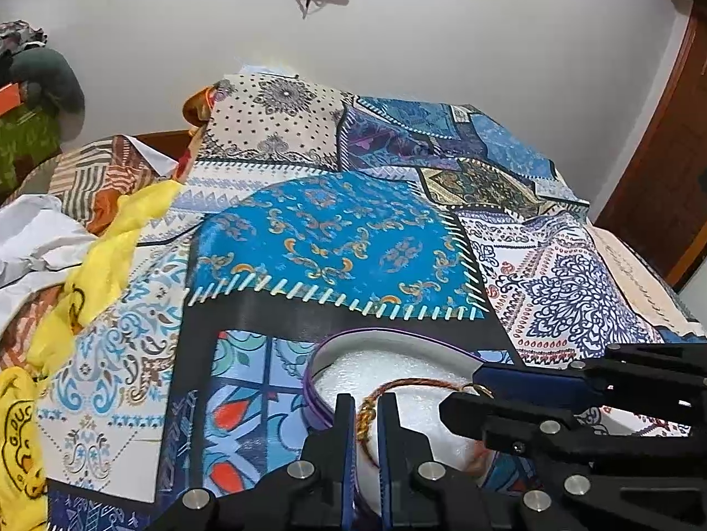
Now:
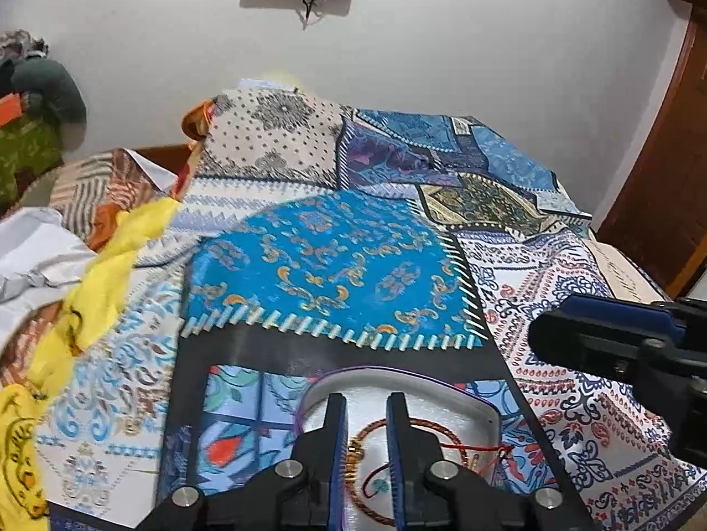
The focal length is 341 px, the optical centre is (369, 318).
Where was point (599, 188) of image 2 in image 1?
[598, 179]
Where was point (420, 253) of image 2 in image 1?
[422, 229]
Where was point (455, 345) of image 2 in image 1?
[458, 316]
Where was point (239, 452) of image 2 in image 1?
[246, 416]
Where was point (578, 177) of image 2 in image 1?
[576, 168]
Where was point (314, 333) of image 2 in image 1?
[321, 301]
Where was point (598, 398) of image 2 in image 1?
hidden
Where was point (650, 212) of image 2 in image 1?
[648, 204]
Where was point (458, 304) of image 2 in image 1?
[460, 278]
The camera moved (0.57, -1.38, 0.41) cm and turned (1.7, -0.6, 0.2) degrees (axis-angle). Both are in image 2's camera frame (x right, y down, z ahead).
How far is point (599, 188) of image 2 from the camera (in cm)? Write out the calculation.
Same point in image 1: (598, 179)
Lens distortion: too large to triangulate
Depth ≈ 175.4 cm
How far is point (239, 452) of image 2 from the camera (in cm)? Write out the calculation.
Same point in image 1: (246, 416)
Lens distortion: too large to triangulate
Depth ≈ 15.1 cm
